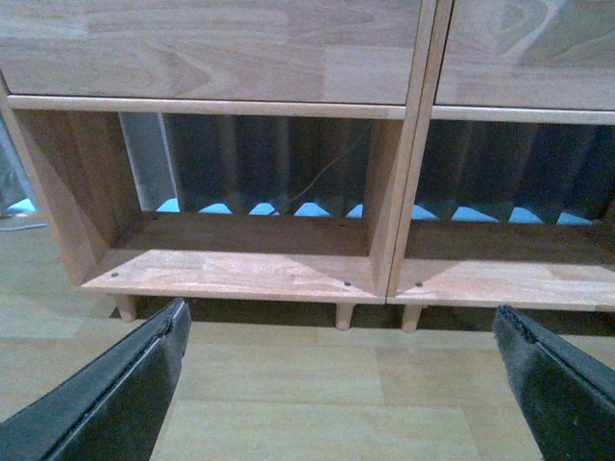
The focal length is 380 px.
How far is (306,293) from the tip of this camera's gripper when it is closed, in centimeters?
62.9

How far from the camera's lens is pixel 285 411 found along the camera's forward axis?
0.65 m

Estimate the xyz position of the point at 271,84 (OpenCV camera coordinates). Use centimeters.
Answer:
(-4.6, -19.6, 49.6)

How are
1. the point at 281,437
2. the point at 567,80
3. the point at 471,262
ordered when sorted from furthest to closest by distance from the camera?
the point at 471,262
the point at 281,437
the point at 567,80

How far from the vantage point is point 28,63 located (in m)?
0.50

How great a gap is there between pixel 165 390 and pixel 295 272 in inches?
27.01

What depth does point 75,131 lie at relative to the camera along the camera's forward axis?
0.66 meters

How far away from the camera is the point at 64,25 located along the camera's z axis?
0.47 metres

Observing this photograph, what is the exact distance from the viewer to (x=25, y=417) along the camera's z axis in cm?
6.2

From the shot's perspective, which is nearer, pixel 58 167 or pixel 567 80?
pixel 567 80

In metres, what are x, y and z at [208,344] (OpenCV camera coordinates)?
(-0.196, 0.214, 0.756)

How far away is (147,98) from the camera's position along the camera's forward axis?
0.51 m

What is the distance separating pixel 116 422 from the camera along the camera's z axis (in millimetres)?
71

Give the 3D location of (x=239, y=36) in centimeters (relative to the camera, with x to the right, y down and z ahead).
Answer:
(-8.3, -24.5, 46.8)

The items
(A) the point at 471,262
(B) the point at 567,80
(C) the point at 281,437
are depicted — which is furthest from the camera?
(A) the point at 471,262

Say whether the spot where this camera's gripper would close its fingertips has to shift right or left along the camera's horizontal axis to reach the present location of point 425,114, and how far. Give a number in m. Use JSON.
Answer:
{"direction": "right", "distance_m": 0.147}

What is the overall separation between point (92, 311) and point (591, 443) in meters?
0.91

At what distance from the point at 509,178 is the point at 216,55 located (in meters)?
0.72

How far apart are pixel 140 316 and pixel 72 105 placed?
44.6 cm

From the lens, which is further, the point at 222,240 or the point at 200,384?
the point at 222,240

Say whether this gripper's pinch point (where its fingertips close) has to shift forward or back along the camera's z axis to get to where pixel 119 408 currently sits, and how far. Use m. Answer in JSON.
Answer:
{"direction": "back", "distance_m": 0.030}

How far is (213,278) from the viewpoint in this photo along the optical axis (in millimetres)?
754

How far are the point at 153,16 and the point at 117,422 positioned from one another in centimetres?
51.6

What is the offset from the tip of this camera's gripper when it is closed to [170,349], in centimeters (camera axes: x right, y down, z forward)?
(-4.1, 0.5, -1.3)

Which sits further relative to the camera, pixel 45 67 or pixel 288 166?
pixel 288 166

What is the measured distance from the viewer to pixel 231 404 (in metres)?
0.66

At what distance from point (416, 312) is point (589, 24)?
1.668 feet
